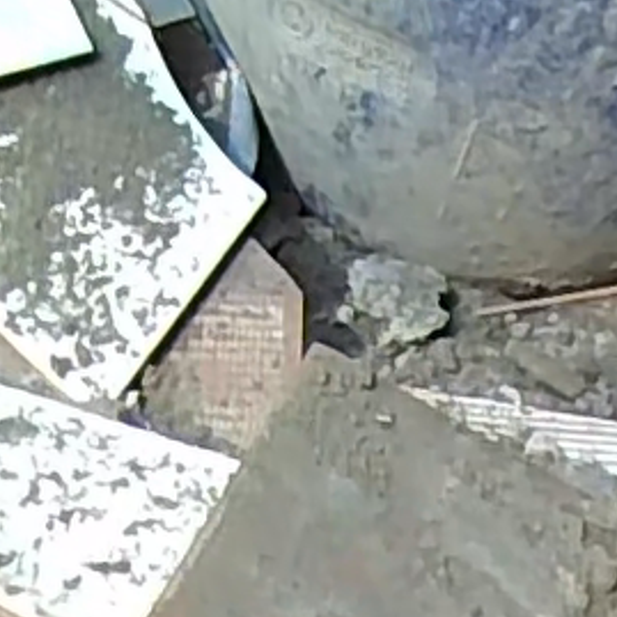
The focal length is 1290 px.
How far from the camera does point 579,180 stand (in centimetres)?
70.8

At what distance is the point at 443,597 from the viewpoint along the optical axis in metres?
0.51

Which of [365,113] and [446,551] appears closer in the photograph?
[446,551]

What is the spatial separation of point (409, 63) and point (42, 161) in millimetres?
203

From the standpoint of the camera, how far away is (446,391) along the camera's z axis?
2.340ft

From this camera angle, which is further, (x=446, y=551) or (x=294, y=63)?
(x=294, y=63)

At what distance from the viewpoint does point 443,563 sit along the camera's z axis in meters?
0.52

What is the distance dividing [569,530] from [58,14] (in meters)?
0.39

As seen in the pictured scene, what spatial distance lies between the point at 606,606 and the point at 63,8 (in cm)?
42.7

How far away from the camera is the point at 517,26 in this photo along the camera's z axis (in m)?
0.64

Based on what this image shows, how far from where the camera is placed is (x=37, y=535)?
1.722 feet

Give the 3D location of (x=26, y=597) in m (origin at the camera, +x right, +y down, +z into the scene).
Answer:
(-0.109, 0.111, 0.503)

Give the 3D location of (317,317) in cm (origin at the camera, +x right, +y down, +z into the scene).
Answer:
(0.5, 0.5, 76.2)

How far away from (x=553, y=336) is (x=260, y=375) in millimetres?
207

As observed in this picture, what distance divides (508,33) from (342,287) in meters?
0.20

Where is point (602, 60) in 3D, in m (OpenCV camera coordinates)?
(0.148, -0.125, 0.643)

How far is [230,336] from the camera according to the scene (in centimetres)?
65.6

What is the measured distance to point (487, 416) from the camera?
2.301 ft

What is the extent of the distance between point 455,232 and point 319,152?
94mm

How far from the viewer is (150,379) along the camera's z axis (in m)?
0.65
